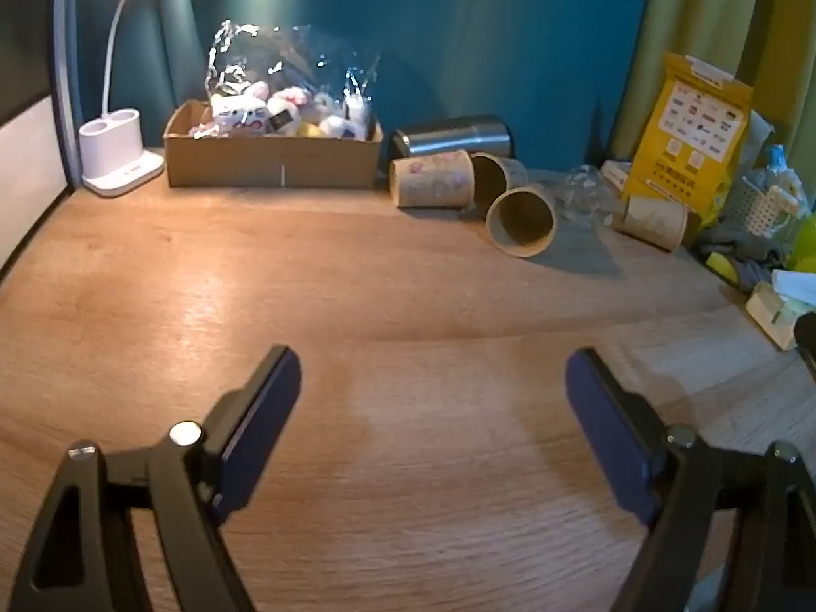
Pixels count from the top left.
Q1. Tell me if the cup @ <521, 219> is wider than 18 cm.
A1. No

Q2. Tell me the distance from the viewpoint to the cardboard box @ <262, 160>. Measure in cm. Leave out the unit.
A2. 42.6

